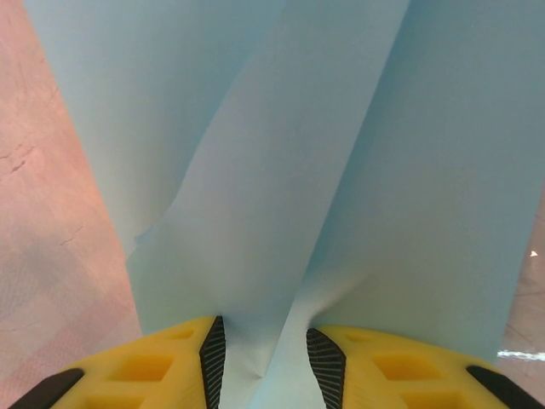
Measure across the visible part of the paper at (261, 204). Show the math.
True span ≈ 8.9 cm
Endpoints: (106, 204), (536, 204)
Span in pixels = 536 - 106 = 430 px
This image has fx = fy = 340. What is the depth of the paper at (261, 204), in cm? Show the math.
Depth = focal length × true span / span in pixels = 340 × 8.9 / 430 = 7.0 cm
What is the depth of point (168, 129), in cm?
7.1
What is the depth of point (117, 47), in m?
0.065
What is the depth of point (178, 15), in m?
0.059
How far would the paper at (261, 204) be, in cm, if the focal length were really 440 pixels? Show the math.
Depth = focal length × true span / span in pixels = 440 × 8.9 / 430 = 9.1 cm
